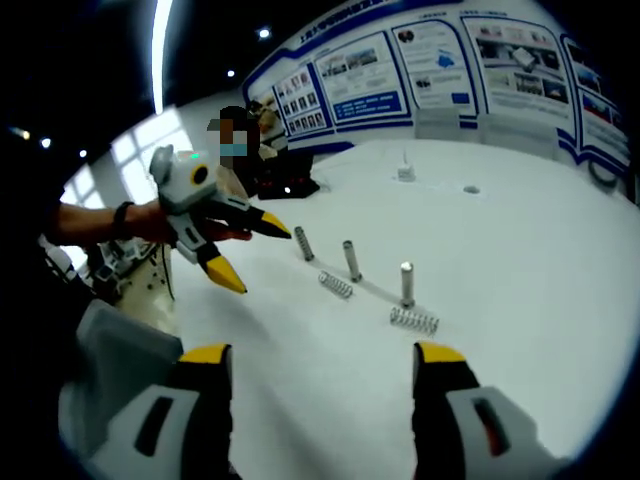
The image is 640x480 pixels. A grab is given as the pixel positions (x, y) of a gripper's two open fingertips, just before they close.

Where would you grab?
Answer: [[286, 254], [319, 234]]

